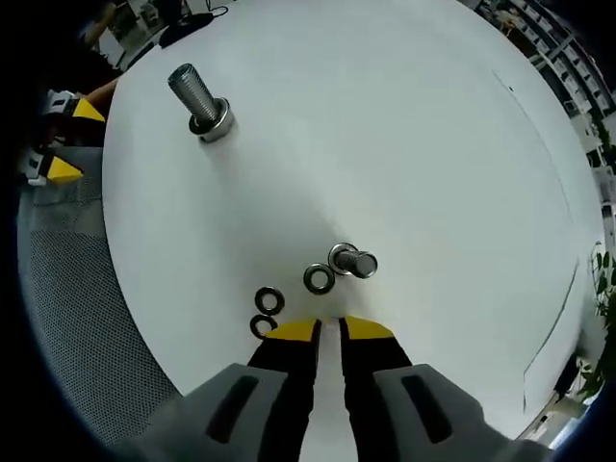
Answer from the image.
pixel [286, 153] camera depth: 0.13 m
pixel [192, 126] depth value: 0.12 m
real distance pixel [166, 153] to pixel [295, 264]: 0.15 m
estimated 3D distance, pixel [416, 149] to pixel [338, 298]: 0.12 m
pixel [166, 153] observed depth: 0.13 m
